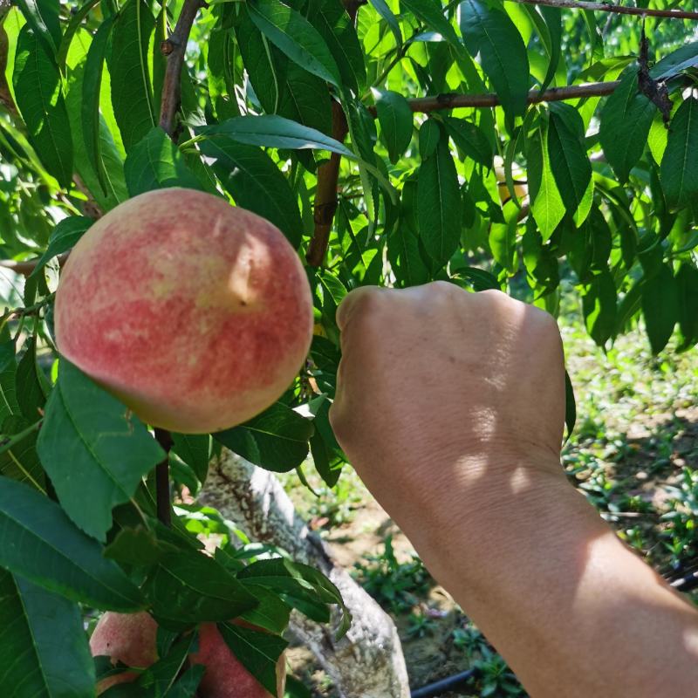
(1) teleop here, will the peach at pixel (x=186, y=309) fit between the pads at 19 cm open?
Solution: Yes
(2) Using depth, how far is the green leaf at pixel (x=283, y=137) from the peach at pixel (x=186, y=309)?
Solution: 10 cm
